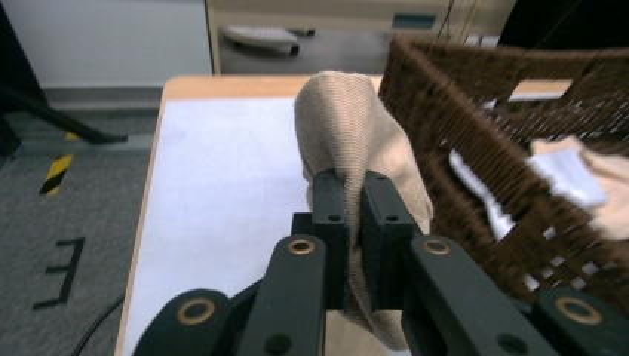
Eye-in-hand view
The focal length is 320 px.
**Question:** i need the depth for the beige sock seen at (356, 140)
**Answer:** 0.105 m

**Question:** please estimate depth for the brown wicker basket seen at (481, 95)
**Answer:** 0.318 m

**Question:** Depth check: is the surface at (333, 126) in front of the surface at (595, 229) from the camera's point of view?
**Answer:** yes

